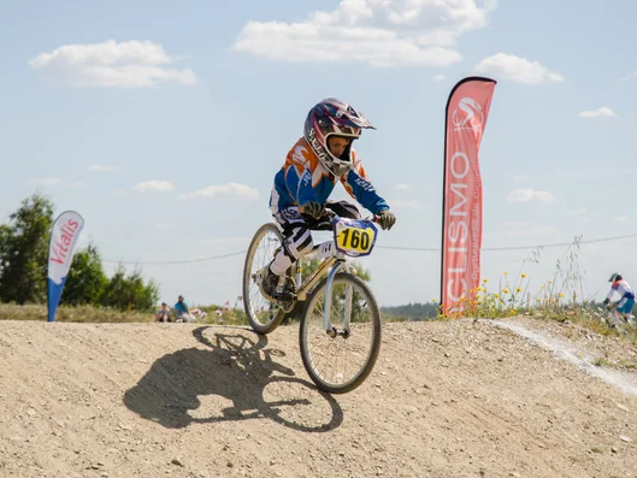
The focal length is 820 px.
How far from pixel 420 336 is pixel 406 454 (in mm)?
2746

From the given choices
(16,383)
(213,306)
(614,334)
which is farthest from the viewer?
(213,306)

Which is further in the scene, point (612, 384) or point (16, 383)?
point (612, 384)

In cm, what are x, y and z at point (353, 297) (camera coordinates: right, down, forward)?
(29, 50, 691)

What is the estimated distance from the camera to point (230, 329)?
27.0 ft

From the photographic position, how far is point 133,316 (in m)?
29.8

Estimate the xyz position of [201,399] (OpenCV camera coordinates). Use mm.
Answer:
(-928, 1272, 6514)

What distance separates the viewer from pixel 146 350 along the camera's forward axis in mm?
7214

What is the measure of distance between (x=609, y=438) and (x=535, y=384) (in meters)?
1.00

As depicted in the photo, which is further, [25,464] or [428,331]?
[428,331]

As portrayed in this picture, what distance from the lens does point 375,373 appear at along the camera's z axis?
7.60 m

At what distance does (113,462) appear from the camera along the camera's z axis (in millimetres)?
5429

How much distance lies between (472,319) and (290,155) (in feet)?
12.8

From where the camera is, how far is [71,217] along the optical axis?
20.9m

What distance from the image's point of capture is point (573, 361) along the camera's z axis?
29.7 ft

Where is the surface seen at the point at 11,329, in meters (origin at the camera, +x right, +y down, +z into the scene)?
(-2.73, 0.80, 7.30)

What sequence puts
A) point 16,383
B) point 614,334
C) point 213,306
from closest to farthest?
point 16,383, point 614,334, point 213,306

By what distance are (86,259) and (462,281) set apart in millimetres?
24916

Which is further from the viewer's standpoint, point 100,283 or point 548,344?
point 100,283

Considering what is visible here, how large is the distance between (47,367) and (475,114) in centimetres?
1086

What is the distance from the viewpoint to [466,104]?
50.9 ft

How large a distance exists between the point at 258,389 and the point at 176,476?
5.07 feet

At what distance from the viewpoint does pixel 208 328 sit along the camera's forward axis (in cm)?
813
